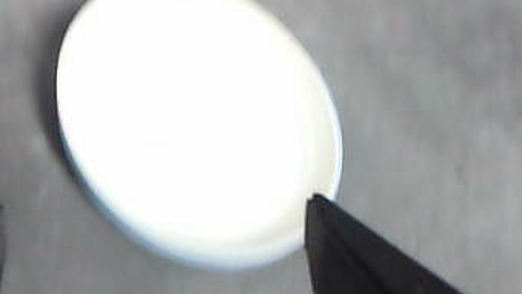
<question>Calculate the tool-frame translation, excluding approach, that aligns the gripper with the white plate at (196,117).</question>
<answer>right: 0.025 meters and down: 0.141 meters</answer>
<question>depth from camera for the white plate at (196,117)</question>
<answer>0.481 meters</answer>
